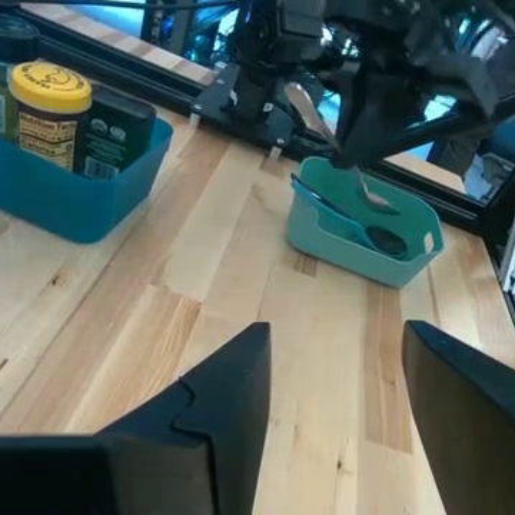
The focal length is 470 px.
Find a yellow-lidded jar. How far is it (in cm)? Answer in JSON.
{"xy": [49, 90], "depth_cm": 30.0}
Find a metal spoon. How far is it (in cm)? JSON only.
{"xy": [382, 206], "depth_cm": 51.5}
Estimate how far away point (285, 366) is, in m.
0.35
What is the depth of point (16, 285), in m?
0.31
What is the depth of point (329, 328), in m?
0.40
